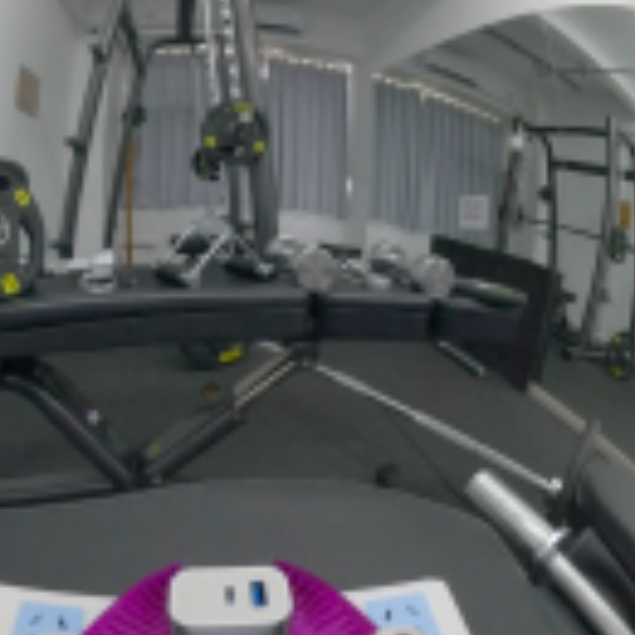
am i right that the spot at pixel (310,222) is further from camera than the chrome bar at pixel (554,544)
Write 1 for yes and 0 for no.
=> 1
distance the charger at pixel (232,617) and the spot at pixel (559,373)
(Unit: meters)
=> ~3.01 m
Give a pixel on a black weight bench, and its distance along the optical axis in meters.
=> (173,324), 0.62 m
